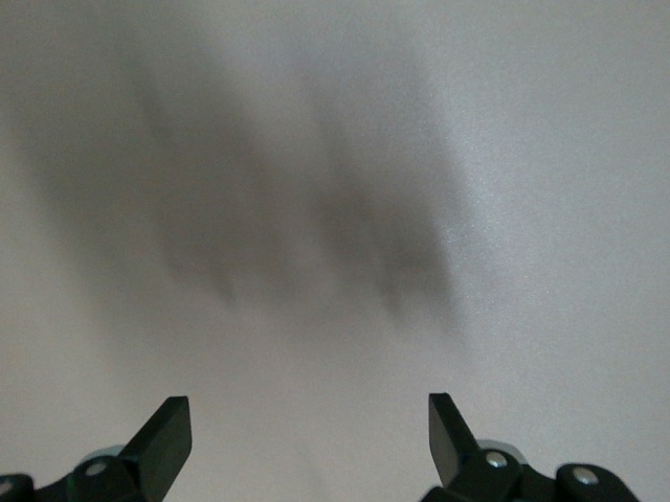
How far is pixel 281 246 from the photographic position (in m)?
0.226

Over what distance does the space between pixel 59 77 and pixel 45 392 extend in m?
0.202

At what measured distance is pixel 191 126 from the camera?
222 millimetres

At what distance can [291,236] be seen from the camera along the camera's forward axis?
0.737ft

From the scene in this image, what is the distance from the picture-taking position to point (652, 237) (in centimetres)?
19.6

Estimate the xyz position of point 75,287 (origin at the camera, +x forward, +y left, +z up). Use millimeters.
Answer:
(251, 164, -22)

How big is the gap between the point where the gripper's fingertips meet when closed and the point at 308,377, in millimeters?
75

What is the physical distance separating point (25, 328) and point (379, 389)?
23.2 cm

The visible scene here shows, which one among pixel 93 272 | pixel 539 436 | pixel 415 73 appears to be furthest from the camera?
pixel 93 272

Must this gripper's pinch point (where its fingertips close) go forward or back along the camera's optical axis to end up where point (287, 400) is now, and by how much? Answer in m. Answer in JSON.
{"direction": "forward", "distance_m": 0.079}

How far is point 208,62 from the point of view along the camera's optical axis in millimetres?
213

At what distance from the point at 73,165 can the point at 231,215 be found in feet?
0.332

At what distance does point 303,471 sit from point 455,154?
208mm

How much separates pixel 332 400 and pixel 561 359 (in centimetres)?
12.8

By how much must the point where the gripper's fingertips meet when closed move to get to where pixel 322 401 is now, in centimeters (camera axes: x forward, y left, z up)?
(7.5, -0.2, -2.8)

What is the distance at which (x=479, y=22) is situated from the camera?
0.624ft

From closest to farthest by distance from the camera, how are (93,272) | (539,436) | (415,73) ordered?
(415,73), (539,436), (93,272)

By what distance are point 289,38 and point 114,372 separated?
9.00 inches

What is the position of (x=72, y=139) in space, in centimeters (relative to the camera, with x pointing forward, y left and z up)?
(23.3, 15.4, 6.6)

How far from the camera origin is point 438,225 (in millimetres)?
211

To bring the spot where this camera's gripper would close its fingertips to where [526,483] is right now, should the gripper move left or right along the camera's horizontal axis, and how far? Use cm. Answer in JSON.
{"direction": "right", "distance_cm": 5.7}

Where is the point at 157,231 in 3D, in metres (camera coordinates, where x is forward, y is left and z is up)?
(0.237, 0.106, 0.012)

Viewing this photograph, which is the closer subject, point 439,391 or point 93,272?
point 439,391

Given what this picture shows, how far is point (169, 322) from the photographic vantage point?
246 millimetres

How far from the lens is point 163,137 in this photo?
225mm

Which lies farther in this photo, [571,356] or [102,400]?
[102,400]

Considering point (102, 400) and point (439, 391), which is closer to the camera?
point (439, 391)
